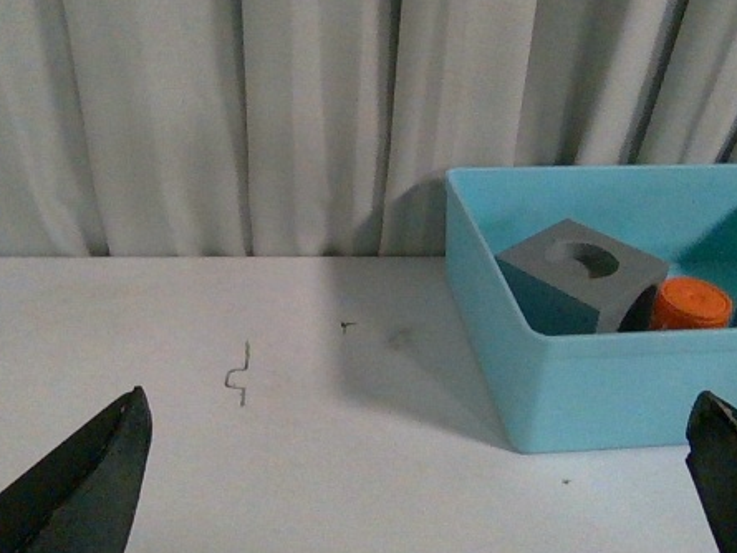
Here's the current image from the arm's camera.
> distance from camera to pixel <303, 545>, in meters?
About 0.374 m.
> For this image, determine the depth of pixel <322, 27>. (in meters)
About 0.496 m.
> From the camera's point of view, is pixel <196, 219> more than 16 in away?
Yes.
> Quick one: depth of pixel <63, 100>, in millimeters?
About 529 mm.
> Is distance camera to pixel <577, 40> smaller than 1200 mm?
Yes.
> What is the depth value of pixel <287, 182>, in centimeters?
About 57.4 cm.
